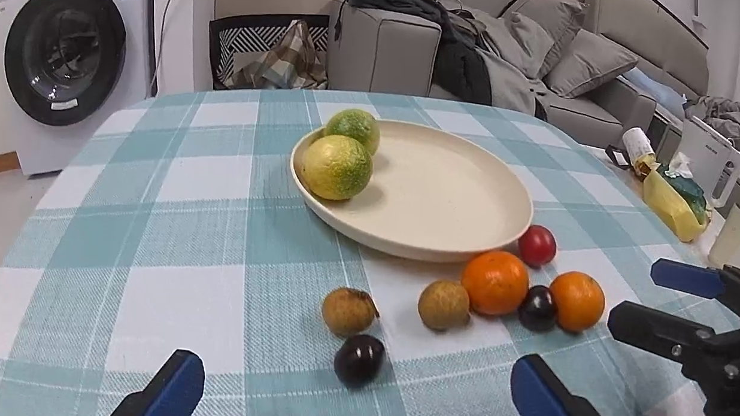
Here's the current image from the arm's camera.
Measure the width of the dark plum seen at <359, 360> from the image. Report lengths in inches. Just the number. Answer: 0.8
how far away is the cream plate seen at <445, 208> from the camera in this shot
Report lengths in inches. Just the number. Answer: 11.1
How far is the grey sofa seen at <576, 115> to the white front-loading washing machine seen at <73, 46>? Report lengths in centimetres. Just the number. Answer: 170.3
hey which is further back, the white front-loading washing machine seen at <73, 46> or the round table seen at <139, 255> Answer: white front-loading washing machine
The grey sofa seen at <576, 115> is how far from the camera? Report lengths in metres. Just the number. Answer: 1.084
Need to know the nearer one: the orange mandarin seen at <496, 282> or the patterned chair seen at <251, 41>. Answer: orange mandarin
